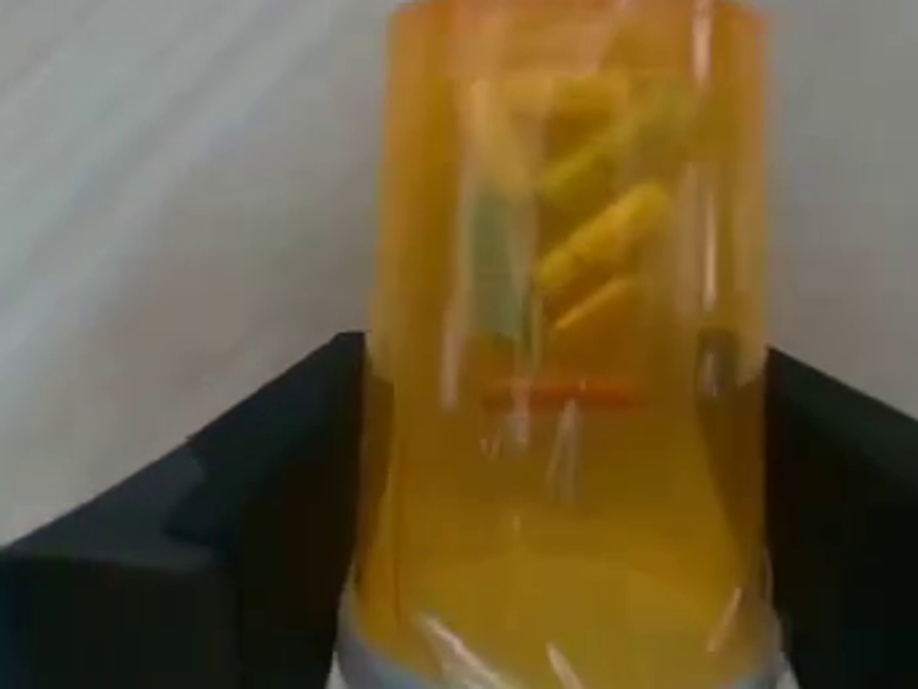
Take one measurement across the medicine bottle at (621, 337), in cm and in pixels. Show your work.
True size ~ 4.2 cm
Edge pixels: (371, 337), (765, 337)
Size in pixels = 765 - 371 = 394 px
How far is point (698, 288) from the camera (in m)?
0.08
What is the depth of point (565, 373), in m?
0.08
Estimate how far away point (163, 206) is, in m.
0.12
